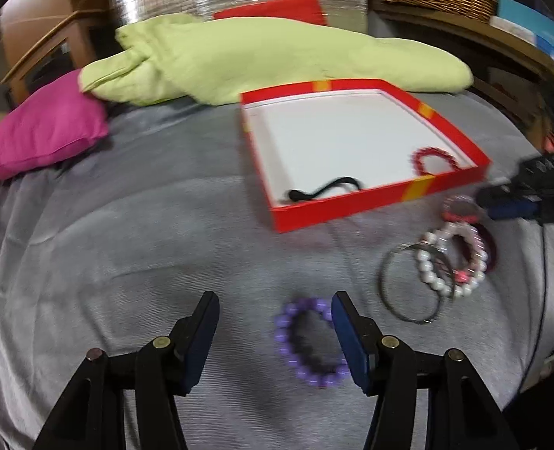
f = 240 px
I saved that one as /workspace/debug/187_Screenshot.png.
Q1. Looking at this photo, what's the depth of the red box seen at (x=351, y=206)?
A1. 7.6 inches

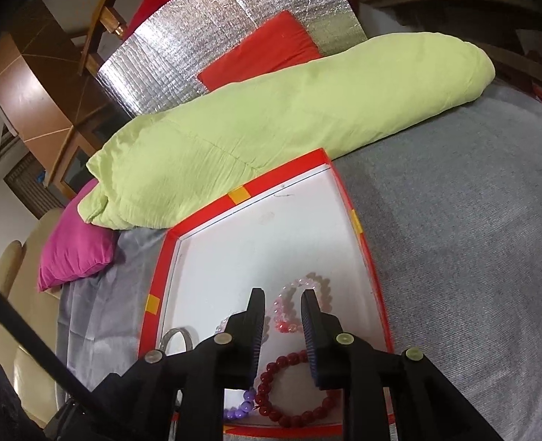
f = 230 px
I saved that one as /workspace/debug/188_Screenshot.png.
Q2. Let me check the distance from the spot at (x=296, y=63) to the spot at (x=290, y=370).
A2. 29.8 inches

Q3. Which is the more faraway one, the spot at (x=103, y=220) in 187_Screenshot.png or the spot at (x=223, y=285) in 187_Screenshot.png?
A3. the spot at (x=103, y=220) in 187_Screenshot.png

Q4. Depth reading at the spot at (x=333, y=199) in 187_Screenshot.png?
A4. 7.1 inches

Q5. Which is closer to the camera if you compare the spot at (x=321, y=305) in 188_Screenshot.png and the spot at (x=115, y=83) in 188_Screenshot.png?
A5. the spot at (x=321, y=305) in 188_Screenshot.png

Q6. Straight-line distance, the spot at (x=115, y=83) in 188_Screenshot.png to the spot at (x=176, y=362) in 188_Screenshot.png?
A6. 44.1 inches

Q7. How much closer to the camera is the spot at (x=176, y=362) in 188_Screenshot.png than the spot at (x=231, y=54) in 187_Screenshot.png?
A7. 10.3 inches

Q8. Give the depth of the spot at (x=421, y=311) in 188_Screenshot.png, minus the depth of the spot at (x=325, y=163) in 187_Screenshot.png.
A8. -4.7 inches

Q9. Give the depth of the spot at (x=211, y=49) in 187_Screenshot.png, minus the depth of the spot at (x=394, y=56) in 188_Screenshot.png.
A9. 4.0 inches

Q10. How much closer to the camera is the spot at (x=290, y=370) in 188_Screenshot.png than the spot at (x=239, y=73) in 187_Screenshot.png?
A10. 8.4 inches

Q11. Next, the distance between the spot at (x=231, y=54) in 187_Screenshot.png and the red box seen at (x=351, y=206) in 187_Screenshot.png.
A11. 13.3 inches

